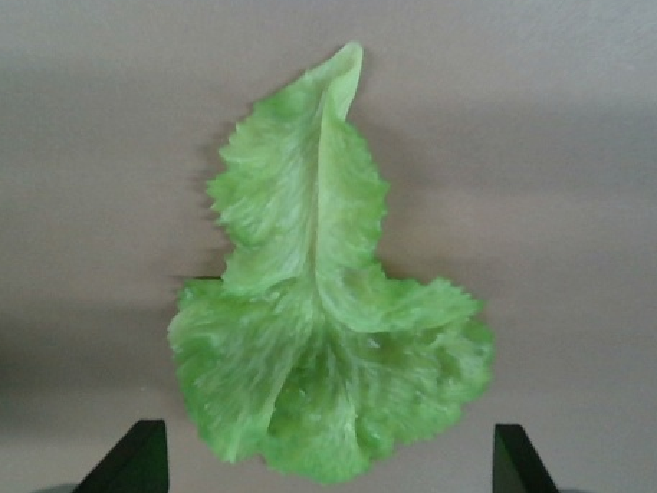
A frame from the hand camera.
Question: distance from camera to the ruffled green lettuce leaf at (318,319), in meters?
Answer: 0.209 meters

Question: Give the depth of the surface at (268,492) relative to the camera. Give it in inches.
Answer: 9.9 inches

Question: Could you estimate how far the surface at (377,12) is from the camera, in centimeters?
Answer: 17.7 centimeters

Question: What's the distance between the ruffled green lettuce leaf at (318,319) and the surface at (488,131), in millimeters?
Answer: 92 millimeters

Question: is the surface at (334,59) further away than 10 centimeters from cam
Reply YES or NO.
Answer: YES

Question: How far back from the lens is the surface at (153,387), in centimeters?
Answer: 22.9 centimeters

